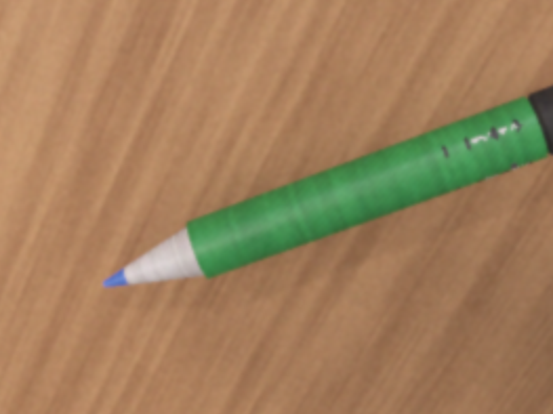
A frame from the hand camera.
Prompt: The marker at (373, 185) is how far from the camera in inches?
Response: 8.9

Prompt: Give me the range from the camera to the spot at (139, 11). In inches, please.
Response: 8.5

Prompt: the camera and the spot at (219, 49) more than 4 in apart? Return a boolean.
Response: true

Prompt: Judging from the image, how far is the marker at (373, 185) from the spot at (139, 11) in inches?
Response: 2.1

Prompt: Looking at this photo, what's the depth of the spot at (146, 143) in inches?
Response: 9.0

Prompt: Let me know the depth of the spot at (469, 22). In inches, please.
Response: 8.8

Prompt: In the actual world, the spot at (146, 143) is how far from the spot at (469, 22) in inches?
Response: 2.4

